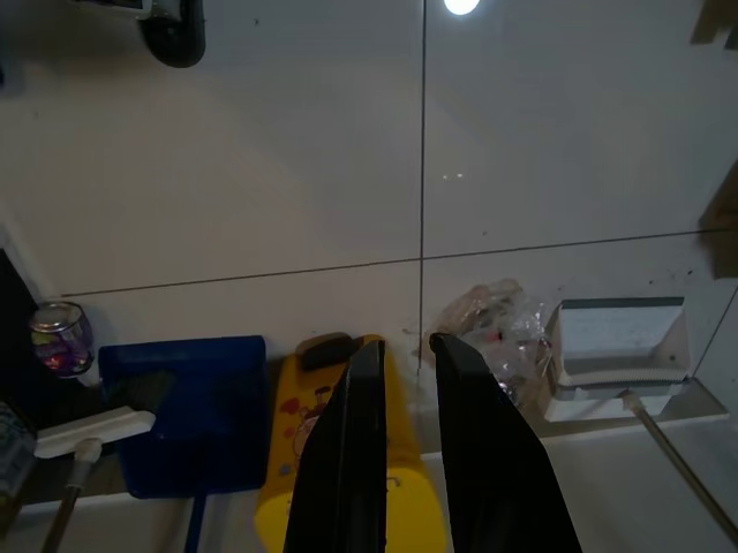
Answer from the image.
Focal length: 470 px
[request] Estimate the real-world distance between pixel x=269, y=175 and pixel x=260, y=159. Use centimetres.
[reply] Close to 2.3 centimetres.
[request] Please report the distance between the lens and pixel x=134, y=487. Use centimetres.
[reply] It's roughly 72.6 centimetres from the lens.
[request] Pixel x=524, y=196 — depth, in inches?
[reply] Close to 25.3 inches.
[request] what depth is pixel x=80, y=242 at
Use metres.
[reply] 0.617 metres from the camera.
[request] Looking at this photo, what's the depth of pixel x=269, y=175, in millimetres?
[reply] Pixel x=269, y=175 sits about 598 millimetres away.
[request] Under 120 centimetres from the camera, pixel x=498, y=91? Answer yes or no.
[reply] yes
